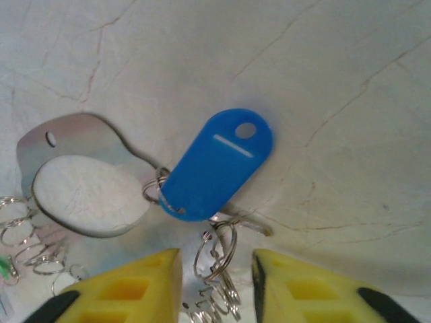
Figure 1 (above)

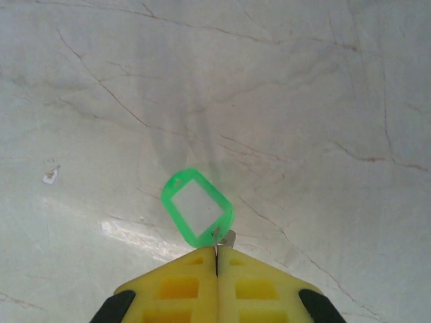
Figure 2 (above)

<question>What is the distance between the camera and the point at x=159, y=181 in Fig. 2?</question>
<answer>131 mm</answer>
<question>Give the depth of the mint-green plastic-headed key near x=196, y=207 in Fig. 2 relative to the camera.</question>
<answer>100 mm</answer>
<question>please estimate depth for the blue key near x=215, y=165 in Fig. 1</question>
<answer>84 mm</answer>
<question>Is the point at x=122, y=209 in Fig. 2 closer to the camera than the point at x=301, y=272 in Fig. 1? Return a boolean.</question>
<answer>false</answer>
